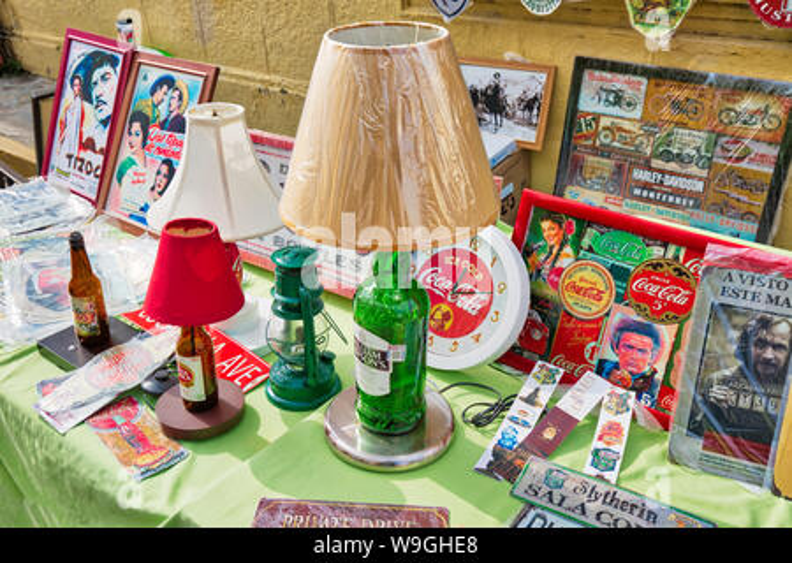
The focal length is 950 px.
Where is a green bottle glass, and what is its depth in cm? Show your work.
Pixel: (391, 347)
Edge pixels: (389, 433), (393, 252)
Size in the image = √((393 − 389)² + (433 − 252)²) = 181 px
Real size ≈ 32.9 cm
Depth = focal length × real size ÷ size in the image = 950 × 32.9 ÷ 181 = 172.7 cm
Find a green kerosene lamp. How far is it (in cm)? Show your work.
Pixel: (300, 335)
Edge pixels: (294, 247), (303, 409)
Size in the image = √((303 − 294)² + (409 − 247)²) = 162 px
Real size ≈ 32.2 cm
Depth = focal length × real size ÷ size in the image = 950 × 32.2 ÷ 162 = 188.8 cm
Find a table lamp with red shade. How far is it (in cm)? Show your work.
Pixel: (190, 308)
Edge pixels: (189, 219), (199, 438)
Size in the image = √((199 − 189)² + (438 − 219)²) = 219 px
Real size ≈ 39.9 cm
Depth = focal length × real size ÷ size in the image = 950 × 39.9 ÷ 219 = 173.1 cm
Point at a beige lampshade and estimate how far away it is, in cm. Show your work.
Pixel: (388, 143)
Edge pixels: (386, 248), (389, 23)
Size in the image = √((389 − 386)² + (248 − 23)²) = 225 px
Real size ≈ 35.6 cm
Depth = focal length × real size ÷ size in the image = 950 × 35.6 ÷ 225 = 150.3 cm
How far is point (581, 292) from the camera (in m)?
1.85
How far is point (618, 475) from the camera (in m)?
1.69
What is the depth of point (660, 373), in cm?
177.1
